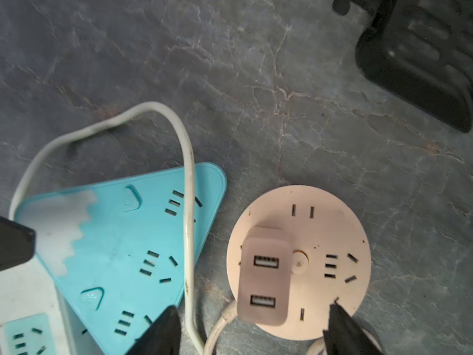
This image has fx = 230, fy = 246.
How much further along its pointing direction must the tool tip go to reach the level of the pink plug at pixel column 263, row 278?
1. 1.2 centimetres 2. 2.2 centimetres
2

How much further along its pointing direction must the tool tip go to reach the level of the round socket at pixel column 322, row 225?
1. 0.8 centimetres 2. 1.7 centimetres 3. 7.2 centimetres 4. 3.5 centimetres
3

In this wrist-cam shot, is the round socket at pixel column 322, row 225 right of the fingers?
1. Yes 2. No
1

